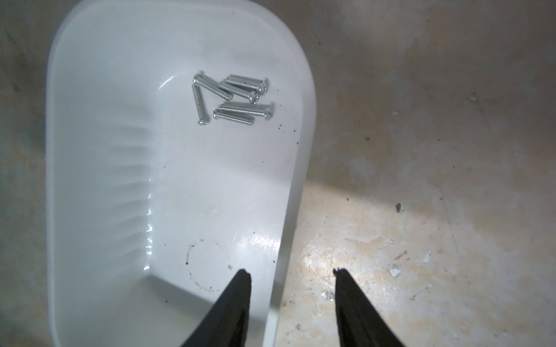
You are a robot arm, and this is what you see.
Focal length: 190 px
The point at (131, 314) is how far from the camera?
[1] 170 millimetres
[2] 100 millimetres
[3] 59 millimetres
[1] 170 millimetres
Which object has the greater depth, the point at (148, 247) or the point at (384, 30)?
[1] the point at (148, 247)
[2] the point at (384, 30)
[1] the point at (148, 247)
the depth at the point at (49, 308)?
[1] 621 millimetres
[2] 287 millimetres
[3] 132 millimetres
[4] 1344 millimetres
[3] 132 millimetres
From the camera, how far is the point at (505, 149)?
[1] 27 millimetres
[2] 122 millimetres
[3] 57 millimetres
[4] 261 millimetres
[2] 122 millimetres
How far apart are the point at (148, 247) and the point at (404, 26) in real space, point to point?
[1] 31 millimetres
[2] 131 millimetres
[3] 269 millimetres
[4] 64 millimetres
[3] 269 millimetres
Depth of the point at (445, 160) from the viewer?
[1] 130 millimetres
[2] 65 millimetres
[1] 130 millimetres
